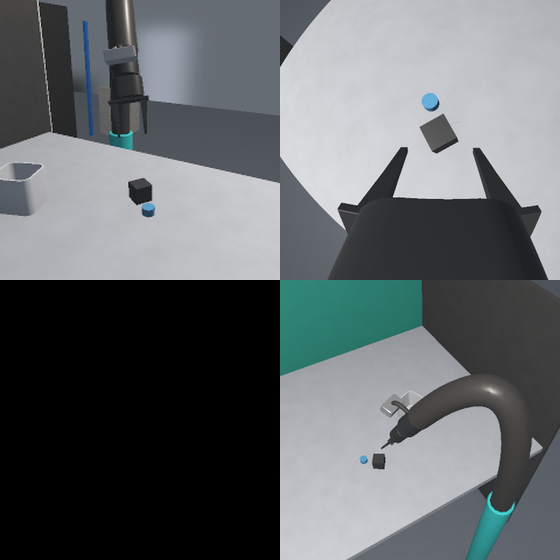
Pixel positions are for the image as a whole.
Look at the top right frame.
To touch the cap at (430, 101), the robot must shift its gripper 17 mm to the left, 7 mm up and 159 mm forward.
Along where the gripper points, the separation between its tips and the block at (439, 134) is 106 mm.
